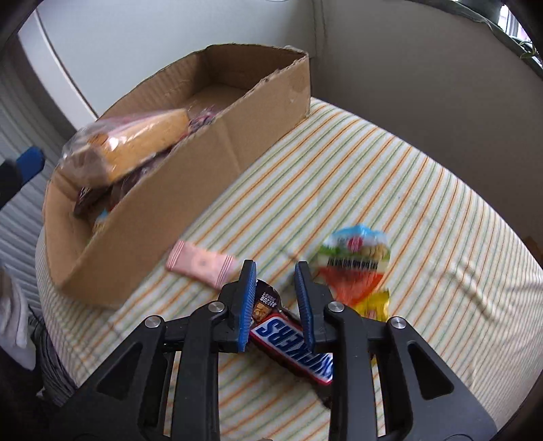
the cardboard box seen at (190, 190) z-depth (cm): 12
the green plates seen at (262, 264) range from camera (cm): not in this picture
depth of the point at (122, 169) (cm): 11
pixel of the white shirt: can't see any white shirt
the point at (252, 115) depth value (cm): 12
